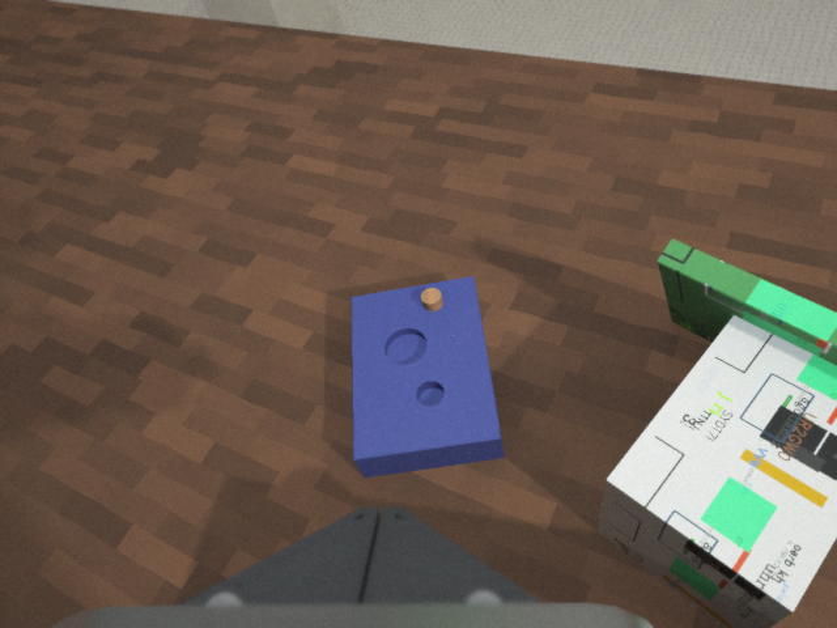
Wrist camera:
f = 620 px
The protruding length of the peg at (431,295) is 0.6 cm.
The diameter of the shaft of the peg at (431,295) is 1.0 cm.
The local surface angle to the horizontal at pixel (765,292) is 22°.
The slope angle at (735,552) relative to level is 0°.
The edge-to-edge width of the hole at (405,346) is 2.1 cm.
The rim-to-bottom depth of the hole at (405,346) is 0.5 cm.
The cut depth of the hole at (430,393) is 0.6 cm.
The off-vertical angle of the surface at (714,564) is 1°.
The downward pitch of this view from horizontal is 52°.
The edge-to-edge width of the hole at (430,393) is 1.3 cm.
